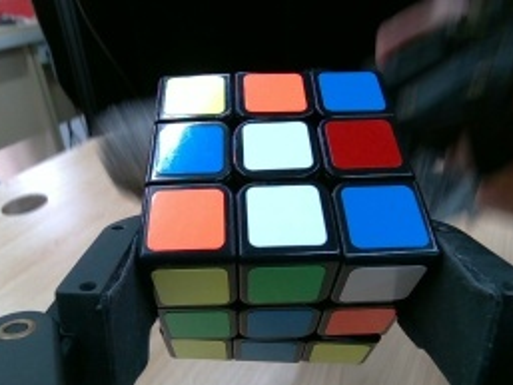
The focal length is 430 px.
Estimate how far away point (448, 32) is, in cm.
17.6
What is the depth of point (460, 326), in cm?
7.9
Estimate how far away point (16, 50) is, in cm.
167.7
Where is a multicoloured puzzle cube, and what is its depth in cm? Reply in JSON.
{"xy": [288, 248], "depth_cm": 8.5}
